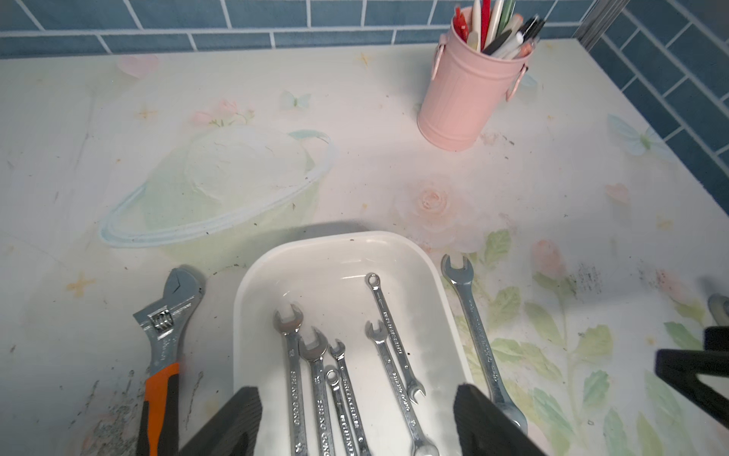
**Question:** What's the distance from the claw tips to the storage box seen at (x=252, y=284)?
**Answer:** 0.133 meters.

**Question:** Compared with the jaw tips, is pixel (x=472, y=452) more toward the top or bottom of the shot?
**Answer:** Bottom.

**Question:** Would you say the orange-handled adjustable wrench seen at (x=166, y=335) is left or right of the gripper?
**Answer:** Left.

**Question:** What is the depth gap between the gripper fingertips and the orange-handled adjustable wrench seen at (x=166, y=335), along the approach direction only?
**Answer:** 0.105 meters.

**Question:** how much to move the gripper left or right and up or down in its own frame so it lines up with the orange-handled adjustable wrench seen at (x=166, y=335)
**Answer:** 0.169 meters to the left, then 0.082 meters down.

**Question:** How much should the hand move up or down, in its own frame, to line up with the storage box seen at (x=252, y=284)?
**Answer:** 0.029 meters down.

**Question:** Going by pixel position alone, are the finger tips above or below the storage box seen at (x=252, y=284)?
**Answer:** Below.

